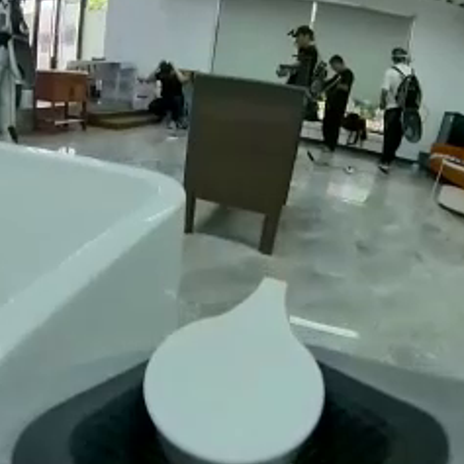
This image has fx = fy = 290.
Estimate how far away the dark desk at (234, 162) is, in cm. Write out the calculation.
Real size: about 46.2 cm
Endpoints: (187, 157), (292, 170)
Size in the image = sqrt((292 - 187)^2 + (170 - 157)^2) = 106 px
Distance = focal length * real size / size in the image = 290 * 46.2 / 106 = 126.4 cm
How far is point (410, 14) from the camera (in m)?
3.821
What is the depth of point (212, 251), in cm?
132.1
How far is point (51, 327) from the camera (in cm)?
14.0
